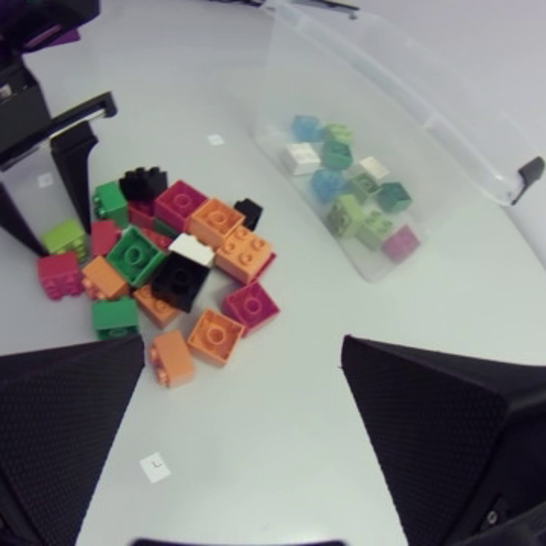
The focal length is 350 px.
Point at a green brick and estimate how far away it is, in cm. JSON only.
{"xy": [134, 257], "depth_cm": 24.4}
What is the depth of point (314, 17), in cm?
30.7
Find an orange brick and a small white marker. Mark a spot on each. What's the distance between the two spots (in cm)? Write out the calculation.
Orange brick: at (216, 334), depth ≈ 24.5 cm
Small white marker: at (155, 467), depth ≈ 19.6 cm
Offset in the image plane ≈ 9.5 cm
Depth offset = 24.5 - 19.6 = 4.9 cm
Distance = √(offset in the image plane² + depth offset²) = √(9.5² + 4.9²) = 10.7 cm
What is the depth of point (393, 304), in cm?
32.0
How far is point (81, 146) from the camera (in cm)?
22.8
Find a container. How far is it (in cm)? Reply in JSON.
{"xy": [360, 85], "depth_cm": 23.2}
